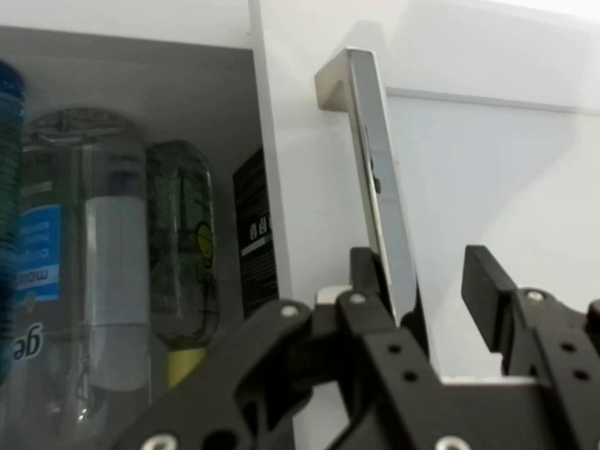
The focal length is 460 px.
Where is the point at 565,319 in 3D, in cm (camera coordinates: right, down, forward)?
(6.7, 2.4, 11.1)

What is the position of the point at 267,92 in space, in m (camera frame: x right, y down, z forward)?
(-0.014, -0.058, 0.201)

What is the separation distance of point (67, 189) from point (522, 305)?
243 millimetres

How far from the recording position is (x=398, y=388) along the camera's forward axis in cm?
8.3

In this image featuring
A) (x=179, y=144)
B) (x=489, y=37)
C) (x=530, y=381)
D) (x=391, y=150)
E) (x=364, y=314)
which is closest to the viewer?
(x=530, y=381)

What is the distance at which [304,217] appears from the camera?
182mm

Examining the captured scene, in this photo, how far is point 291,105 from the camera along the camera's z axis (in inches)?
7.91

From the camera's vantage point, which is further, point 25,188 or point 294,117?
point 25,188

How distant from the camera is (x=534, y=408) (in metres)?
0.09

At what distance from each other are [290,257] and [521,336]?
3.48 inches

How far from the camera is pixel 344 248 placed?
7.08 inches

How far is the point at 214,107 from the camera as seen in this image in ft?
0.95

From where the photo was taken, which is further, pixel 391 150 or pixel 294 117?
pixel 294 117

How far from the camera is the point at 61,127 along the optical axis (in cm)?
27.7

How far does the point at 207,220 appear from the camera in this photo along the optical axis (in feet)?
1.08

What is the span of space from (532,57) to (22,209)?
11.57 inches

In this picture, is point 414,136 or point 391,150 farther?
point 414,136

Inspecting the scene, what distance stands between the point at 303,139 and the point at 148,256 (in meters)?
0.15

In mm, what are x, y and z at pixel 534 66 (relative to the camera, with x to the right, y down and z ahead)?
(135, -92, 256)

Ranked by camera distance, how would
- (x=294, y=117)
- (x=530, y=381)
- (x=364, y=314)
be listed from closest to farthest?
1. (x=530, y=381)
2. (x=364, y=314)
3. (x=294, y=117)

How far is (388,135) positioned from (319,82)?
4.5 cm

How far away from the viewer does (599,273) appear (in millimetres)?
224

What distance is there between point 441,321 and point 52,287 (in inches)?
7.72
